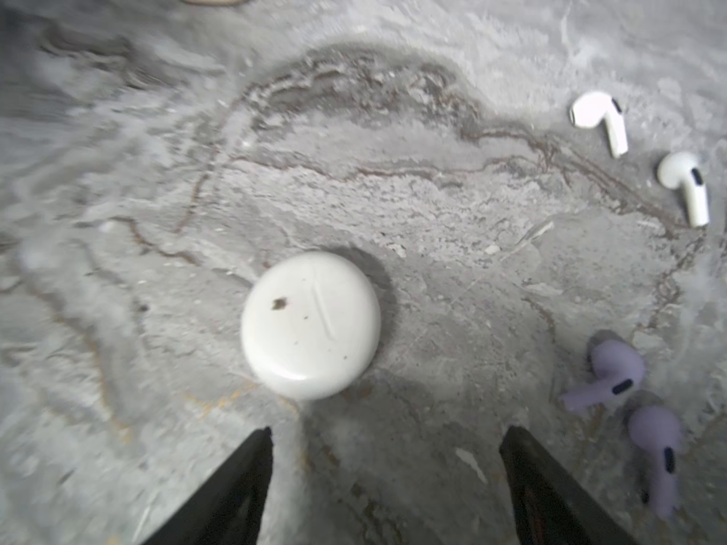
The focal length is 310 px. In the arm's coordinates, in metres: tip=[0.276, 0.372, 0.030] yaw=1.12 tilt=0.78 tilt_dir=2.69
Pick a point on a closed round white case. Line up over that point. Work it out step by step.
Closed round white case: at (310, 324)
Where the gripper would land: (385, 434)
Error right in the picture: about -0.026 m
Error up in the picture: about 0.035 m
Picture right, in the arm's axes = (cos(yaw), sin(yaw)) = (cos(1.12), sin(1.12)) = (0.436, 0.900)
Picture up, in the arm's axes = (-sin(yaw), cos(yaw)) = (-0.900, 0.436)
Move = error right * picture right + error up * picture up = -0.026 * (0.436, 0.900) + 0.035 * (-0.900, 0.436) = (-0.043, -0.008) m
Target = tip + move = (0.276, 0.372) + (-0.043, -0.008) = (0.233, 0.364) m
Distance to move = sqrt((-0.043)^2 + (-0.008)^2) = 0.044 m
Already lined up (within 0.02 m)? 0.044 >= 0.02, so no
